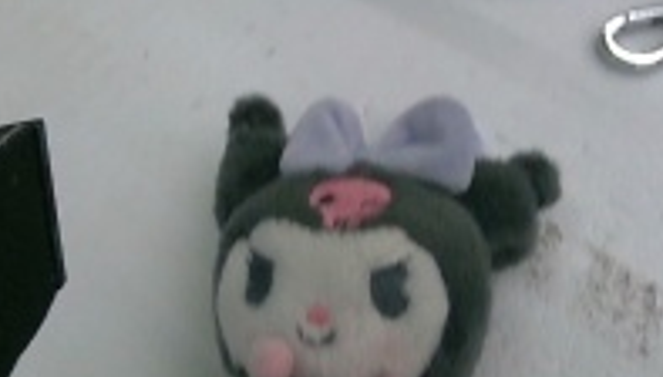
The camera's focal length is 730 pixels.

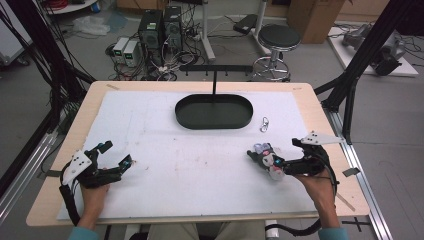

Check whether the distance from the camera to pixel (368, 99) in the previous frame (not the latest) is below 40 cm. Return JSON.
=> {"estimate": true}
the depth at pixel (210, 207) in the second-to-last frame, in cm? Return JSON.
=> {"estimate_cm": 22.2}
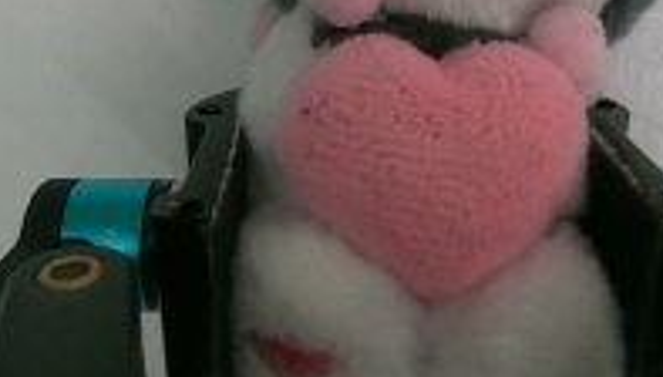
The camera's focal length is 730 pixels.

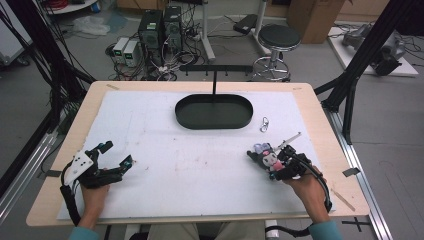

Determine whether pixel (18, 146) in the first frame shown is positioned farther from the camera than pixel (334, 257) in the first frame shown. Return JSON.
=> {"estimate": false}
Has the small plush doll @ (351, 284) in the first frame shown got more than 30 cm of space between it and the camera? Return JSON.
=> {"estimate": false}
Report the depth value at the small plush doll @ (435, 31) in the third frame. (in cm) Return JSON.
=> {"estimate_cm": 7.7}
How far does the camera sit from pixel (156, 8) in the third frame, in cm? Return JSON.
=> {"estimate_cm": 12.0}
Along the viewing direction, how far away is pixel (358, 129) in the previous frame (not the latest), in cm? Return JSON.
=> {"estimate_cm": 6.2}
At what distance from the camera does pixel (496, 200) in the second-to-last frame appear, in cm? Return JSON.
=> {"estimate_cm": 6.6}
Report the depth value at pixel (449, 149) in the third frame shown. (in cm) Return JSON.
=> {"estimate_cm": 6.7}
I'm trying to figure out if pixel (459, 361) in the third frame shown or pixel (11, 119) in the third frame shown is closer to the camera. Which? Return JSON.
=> {"estimate": "pixel (459, 361) in the third frame shown"}
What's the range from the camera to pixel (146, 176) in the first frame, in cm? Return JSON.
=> {"estimate_cm": 22.9}
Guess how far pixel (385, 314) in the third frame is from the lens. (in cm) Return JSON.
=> {"estimate_cm": 7.3}
